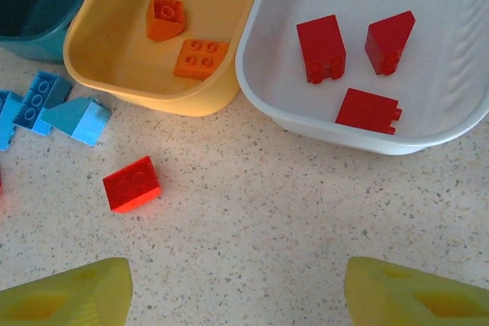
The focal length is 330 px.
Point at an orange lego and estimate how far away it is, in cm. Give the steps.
Pixel: (201, 57)
Edges: (198, 78), (203, 41)
Apparent span = sqrt((203 - 198)**2 + (78 - 41)**2) = 37 px
True span ~ 3.5 cm
Distance = focal length * true span / apparent span = 330 * 3.5 / 37 = 31.2 cm
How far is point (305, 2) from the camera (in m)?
0.306
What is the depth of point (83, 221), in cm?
31.1
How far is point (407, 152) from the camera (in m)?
0.235
